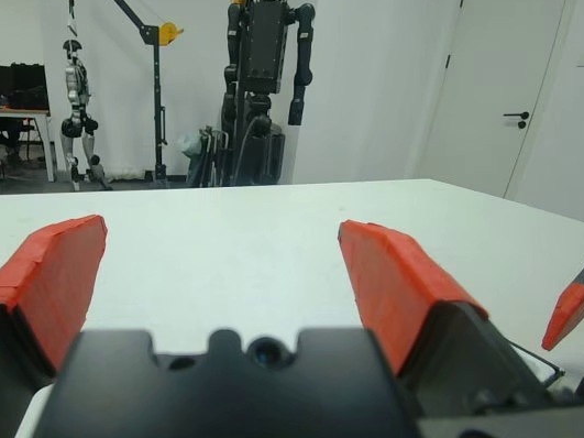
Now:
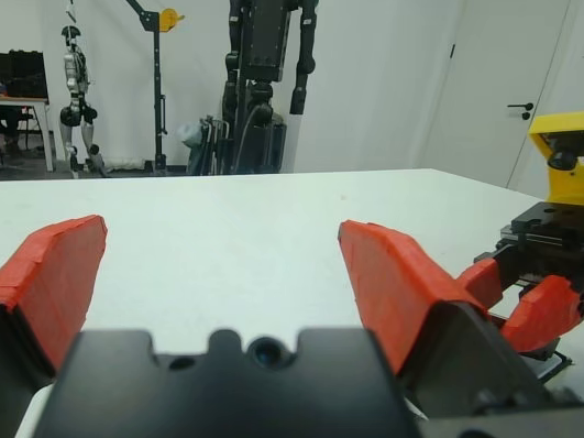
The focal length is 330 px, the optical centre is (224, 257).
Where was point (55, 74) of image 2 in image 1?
[56, 86]
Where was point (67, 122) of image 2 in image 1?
[68, 134]
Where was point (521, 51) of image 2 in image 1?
[516, 61]
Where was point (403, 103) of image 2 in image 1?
[399, 113]
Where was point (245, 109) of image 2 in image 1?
[244, 120]
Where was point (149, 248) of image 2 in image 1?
[150, 261]
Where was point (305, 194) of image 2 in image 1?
[303, 205]
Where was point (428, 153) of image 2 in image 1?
[425, 162]
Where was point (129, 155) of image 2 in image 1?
[129, 165]
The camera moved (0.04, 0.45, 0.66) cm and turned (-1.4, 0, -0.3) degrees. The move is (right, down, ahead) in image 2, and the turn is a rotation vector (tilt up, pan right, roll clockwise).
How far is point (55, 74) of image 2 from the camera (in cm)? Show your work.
Same point in image 1: (56, 86)
Lens distortion: small
With the camera's turn undone = (56, 86) rotated by (1.4, 0, 0.3) degrees = (55, 75)
Disparity in y = 75 − 74 = 1 px, too small to triangulate
Depth ≈ 288.5 cm
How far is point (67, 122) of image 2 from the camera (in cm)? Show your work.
Same point in image 1: (68, 134)
Lens distortion: small
With the camera's turn undone = (68, 134) rotated by (1.4, 0, 0.3) degrees = (67, 124)
Disparity in y = 124 − 122 = 2 px, too small to triangulate
Depth ≈ 274.5 cm
